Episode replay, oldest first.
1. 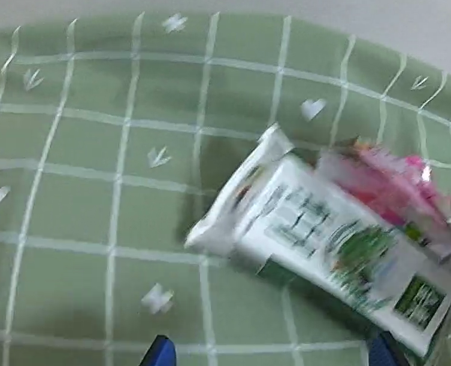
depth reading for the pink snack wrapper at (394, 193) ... 21.1 cm
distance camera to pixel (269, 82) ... 24.1 cm
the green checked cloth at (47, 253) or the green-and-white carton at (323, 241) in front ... The green checked cloth
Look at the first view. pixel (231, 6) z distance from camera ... 24.4 cm
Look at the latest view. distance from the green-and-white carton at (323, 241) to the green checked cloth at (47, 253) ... 13.9 cm
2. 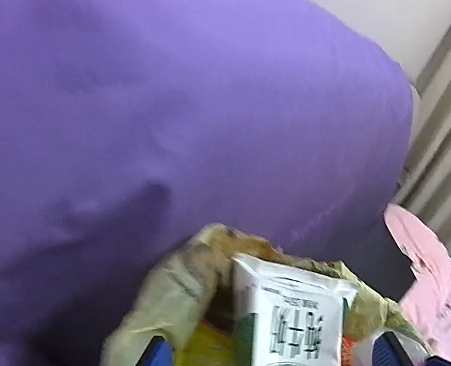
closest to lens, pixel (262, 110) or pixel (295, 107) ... Pixel (262, 110)
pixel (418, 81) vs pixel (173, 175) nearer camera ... Pixel (173, 175)
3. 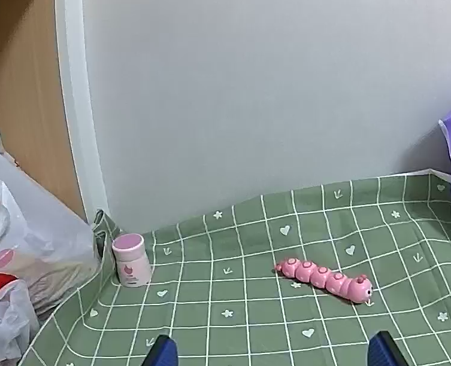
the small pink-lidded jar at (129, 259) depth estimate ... 51.5 cm
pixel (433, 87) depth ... 51.5 cm
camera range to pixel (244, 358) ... 38.4 cm
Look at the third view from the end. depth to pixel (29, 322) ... 13.3 cm
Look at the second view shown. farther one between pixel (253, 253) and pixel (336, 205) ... Pixel (336, 205)
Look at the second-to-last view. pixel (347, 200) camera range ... 63.3 cm
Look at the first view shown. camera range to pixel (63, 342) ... 13.4 cm
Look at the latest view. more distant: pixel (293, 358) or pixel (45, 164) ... Pixel (45, 164)
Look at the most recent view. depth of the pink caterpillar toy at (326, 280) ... 47.9 cm
